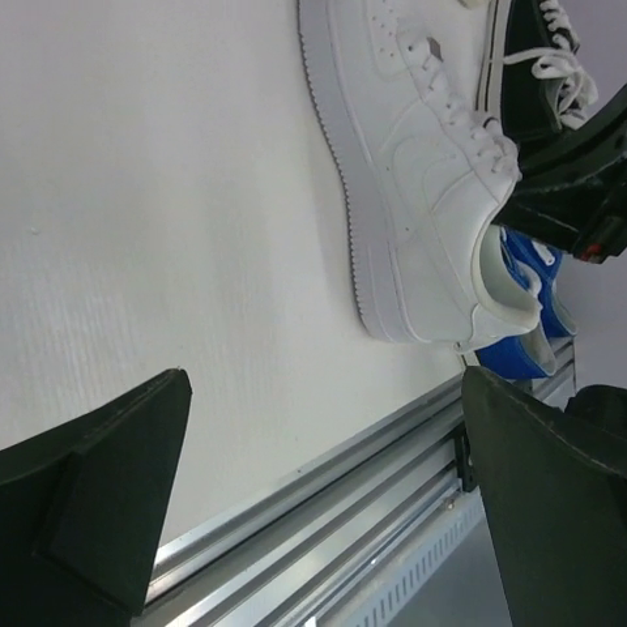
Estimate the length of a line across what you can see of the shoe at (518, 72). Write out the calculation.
Actual span ≈ 10.4 cm
Opposite edges: (479, 87), (576, 51)
Span in the image = sqrt((576 - 479)^2 + (87 - 51)^2) = 103 px
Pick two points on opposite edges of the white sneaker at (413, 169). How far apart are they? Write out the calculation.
Actual span ≈ 11.4 cm
Opposite edges: (345, 184), (515, 147)
Span in the image = sqrt((515 - 345)^2 + (184 - 147)^2) = 174 px
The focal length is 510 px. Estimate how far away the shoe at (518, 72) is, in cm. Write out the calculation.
Depth = focal length * actual span / span in the image = 510 * 10.4 / 103 = 51.5 cm
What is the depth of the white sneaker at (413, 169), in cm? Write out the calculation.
Depth = focal length * actual span / span in the image = 510 * 11.4 / 174 = 33.4 cm
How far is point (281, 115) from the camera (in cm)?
32.3
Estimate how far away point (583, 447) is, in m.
0.085
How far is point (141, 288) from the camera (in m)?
0.253
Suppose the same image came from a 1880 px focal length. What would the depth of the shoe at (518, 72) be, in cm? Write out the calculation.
Depth = focal length * actual span / span in the image = 1880 * 10.4 / 103 = 189.8 cm
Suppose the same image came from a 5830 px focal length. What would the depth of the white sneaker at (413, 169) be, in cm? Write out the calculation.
Depth = focal length * actual span / span in the image = 5830 * 11.4 / 174 = 382.0 cm
